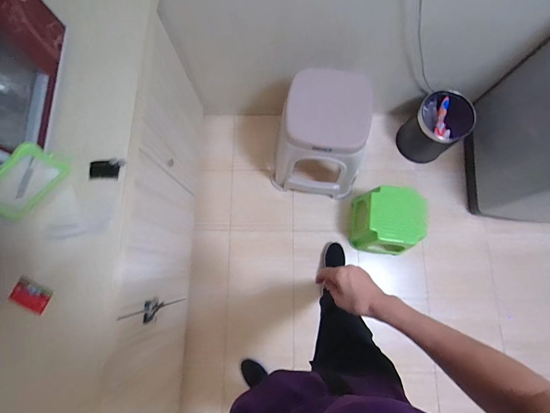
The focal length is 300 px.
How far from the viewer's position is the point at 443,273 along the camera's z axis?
1.231 meters

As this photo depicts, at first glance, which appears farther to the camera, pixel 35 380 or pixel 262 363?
pixel 262 363

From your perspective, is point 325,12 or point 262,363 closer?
point 325,12

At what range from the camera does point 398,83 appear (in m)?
1.207

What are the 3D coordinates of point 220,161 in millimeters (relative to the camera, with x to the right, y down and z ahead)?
(-253, -210, 1383)

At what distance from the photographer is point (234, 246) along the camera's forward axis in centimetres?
132.9

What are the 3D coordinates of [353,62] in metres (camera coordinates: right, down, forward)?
(0.304, -0.564, 1.170)

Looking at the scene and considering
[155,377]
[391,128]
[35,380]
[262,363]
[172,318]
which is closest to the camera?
[35,380]

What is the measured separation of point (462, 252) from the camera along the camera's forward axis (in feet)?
3.906

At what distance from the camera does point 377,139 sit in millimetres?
1344

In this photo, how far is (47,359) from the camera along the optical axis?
0.692 meters

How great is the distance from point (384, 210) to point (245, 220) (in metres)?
0.595

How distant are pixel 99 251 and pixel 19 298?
171 mm

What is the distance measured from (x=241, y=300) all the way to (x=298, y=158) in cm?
64.9

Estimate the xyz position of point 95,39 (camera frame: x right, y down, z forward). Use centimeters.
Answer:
(-44.0, -40.9, 73.0)

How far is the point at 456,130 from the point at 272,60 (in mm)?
806

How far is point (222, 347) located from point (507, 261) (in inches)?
52.72

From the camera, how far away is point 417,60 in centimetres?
106.6

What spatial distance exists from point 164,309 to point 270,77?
1.006 meters

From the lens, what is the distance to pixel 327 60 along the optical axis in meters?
1.206

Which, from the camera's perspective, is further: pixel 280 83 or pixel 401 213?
pixel 280 83

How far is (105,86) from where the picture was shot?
0.726 metres

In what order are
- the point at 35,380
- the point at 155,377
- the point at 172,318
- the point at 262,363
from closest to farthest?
the point at 35,380, the point at 155,377, the point at 172,318, the point at 262,363
